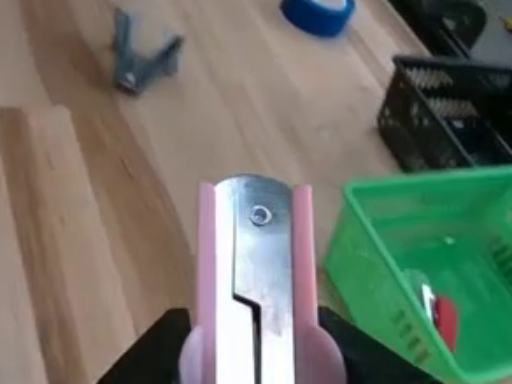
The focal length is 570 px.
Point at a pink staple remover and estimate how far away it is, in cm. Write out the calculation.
Pixel: (256, 293)
Edge pixels: (197, 323), (307, 329)
Apparent size = sqrt((307 - 197)^2 + (329 - 323)^2) = 110 px
True size: about 1.8 cm
Distance = focal length * true size / apparent size = 570 * 1.8 / 110 = 9.3 cm
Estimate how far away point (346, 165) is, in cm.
39.4
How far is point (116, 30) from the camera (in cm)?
36.7
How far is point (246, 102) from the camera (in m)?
0.401
